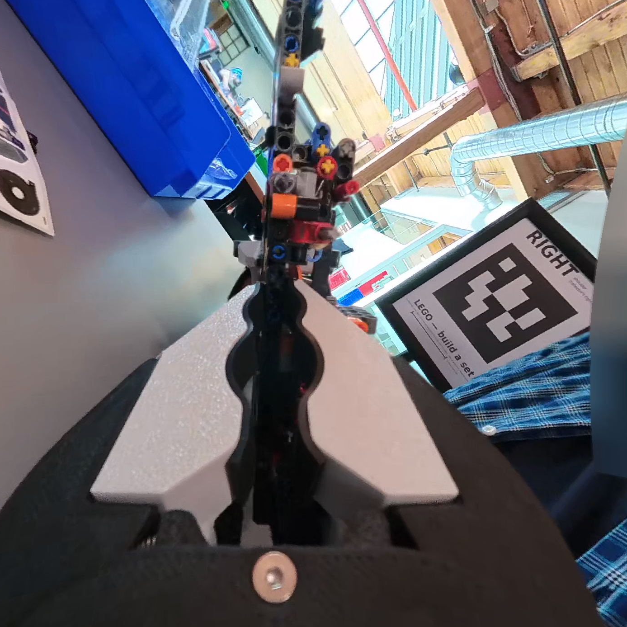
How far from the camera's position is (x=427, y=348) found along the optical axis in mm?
670

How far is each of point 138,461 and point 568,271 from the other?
72.0 centimetres

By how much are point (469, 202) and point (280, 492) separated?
5.772 metres

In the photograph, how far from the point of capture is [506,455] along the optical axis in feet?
1.045

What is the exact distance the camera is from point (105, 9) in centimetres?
30.2

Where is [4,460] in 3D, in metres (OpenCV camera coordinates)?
(-0.099, 0.047, 0.105)

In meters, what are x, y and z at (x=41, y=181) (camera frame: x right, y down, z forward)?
(-0.155, -0.075, 0.194)

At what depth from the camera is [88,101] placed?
1.071ft

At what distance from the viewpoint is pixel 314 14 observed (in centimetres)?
13.5

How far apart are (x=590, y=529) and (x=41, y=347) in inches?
13.01

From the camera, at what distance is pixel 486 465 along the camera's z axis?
0.232 feet

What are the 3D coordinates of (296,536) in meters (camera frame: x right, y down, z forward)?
(-0.006, 0.075, 0.120)

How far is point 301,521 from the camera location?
12.0cm

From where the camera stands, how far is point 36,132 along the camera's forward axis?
0.228 meters

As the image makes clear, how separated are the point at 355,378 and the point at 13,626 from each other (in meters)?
0.072

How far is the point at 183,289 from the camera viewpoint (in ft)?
0.991

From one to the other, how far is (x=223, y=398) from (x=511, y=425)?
0.315m
